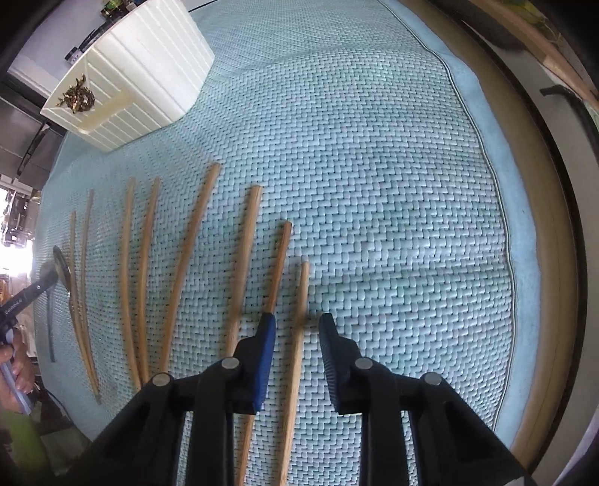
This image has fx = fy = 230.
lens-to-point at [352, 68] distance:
146 mm.
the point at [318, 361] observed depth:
126 mm.
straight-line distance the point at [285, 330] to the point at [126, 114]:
238 mm.
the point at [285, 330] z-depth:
132 mm.
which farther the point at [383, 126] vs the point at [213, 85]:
The point at [213, 85].
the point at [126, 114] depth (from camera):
141 mm.
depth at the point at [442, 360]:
112 mm.
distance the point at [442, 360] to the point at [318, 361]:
79 mm.
